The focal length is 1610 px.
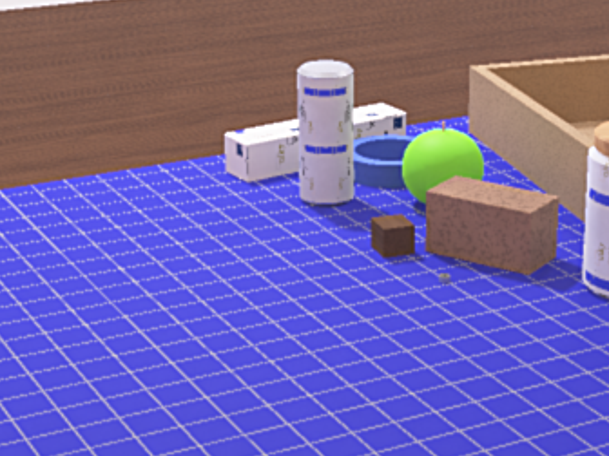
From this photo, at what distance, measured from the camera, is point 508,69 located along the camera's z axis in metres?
1.763

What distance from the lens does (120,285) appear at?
4.547ft

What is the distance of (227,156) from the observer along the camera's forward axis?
1660mm

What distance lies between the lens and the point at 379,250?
1.440 metres

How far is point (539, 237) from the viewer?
139.0cm

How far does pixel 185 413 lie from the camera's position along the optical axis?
115.6 cm

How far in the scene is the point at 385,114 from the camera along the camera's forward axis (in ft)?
5.616

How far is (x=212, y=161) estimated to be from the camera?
5.578 ft

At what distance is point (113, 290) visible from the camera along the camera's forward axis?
137.5cm
